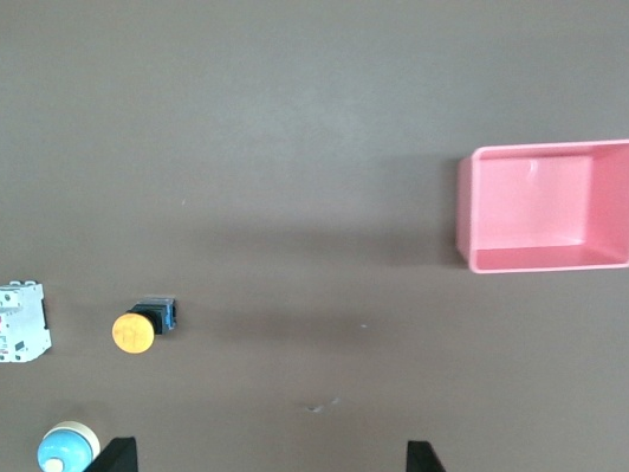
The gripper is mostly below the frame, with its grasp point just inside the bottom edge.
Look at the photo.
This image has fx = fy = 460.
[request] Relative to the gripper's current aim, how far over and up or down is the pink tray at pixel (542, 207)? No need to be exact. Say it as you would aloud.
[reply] Two hundred fifty-one millimetres right, one hundred four millimetres up
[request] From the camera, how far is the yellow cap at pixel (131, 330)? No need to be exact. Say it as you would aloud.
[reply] Four hundred thirty millimetres
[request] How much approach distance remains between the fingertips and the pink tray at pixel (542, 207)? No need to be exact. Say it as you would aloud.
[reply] Three hundred seven millimetres
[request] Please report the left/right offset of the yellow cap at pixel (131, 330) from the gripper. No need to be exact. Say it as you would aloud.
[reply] One hundred fifty-two millimetres left
